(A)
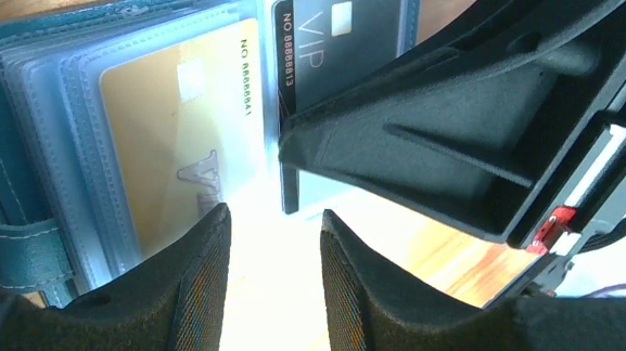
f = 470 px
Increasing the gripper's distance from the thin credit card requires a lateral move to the right.
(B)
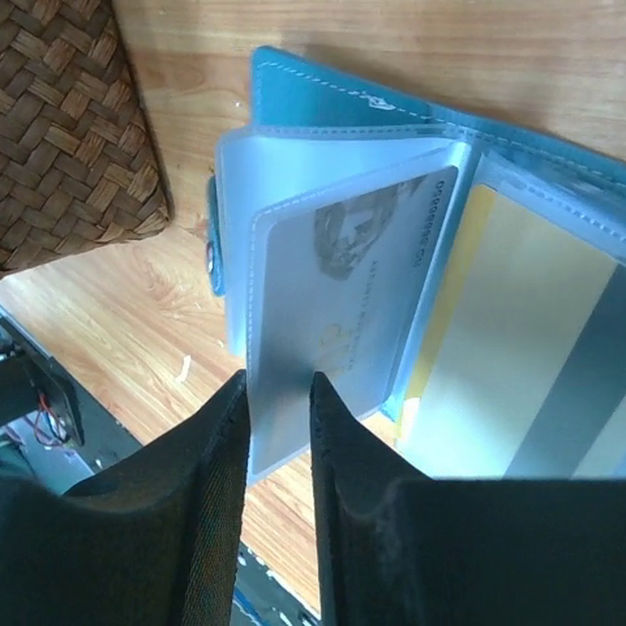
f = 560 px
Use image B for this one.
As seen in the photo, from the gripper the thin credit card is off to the right.
